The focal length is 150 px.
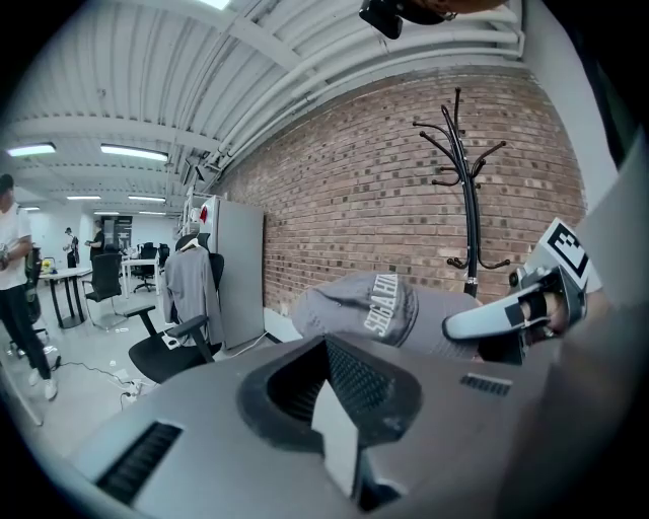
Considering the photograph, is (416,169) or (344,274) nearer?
(416,169)

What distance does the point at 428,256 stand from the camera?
78.0 centimetres

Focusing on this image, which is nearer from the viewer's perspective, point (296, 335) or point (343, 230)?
point (343, 230)

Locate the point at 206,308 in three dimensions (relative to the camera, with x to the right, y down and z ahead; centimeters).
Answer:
(-70.9, 29.7, 74.6)

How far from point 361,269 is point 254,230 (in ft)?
3.826

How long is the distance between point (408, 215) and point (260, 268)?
4.880ft

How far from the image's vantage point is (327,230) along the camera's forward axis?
1.183 meters

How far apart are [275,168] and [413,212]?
152.4 centimetres

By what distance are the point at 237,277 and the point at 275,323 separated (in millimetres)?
653

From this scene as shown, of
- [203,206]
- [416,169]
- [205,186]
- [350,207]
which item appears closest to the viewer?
[416,169]

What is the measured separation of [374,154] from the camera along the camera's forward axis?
91.9cm

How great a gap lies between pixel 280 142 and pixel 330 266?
157.6 centimetres

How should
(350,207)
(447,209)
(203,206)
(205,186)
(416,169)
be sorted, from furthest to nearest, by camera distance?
(205,186) > (203,206) > (350,207) > (416,169) > (447,209)

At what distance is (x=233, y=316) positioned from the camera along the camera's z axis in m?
1.353

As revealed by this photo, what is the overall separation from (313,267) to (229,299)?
89.6cm

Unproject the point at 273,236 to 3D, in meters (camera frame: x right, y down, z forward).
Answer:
(-0.571, -0.238, 1.594)

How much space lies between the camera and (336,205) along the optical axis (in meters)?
1.124

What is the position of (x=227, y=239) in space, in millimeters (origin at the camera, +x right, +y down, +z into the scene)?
(-918, -177, 1277)

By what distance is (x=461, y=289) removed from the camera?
670mm

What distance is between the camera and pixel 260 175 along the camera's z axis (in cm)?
174.6

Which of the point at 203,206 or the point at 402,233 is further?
the point at 203,206

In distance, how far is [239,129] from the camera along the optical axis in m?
1.357

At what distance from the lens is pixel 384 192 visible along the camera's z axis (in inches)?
35.66
